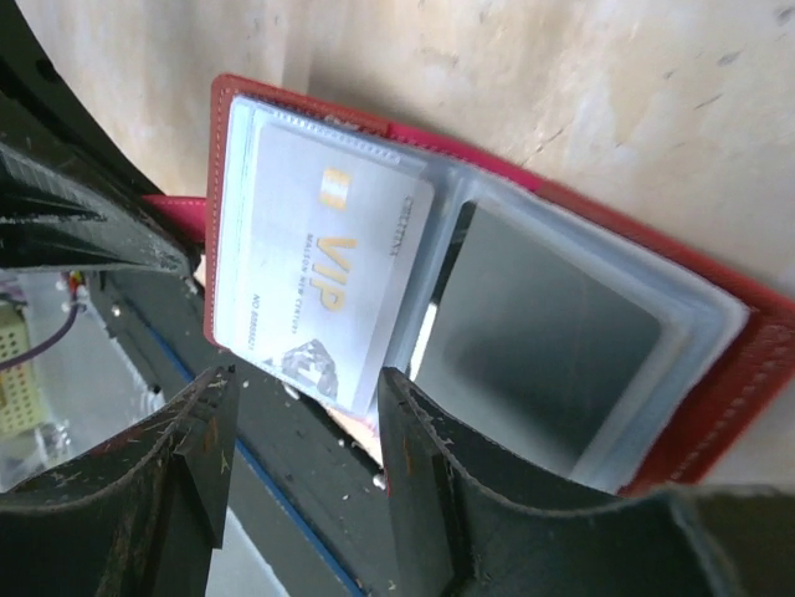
to avoid bumping into the red cover at (773,347), should the gripper go left or right?
1. right
2. left
Answer: 2.
Which horizontal direction in the frame leads the red cover at (773,347) to the pale credit card at (323,239)?
1. right
2. left
Answer: 2.
Would carrying the red cover at (773,347) to the pale credit card at (323,239) move it farther from the camera or closer to the camera?
1. farther
2. closer
Answer: 1.
Picture-wise, does getting the red cover at (773,347) to the pale credit card at (323,239) require moving it down or up?
1. down
2. up
Answer: 2.
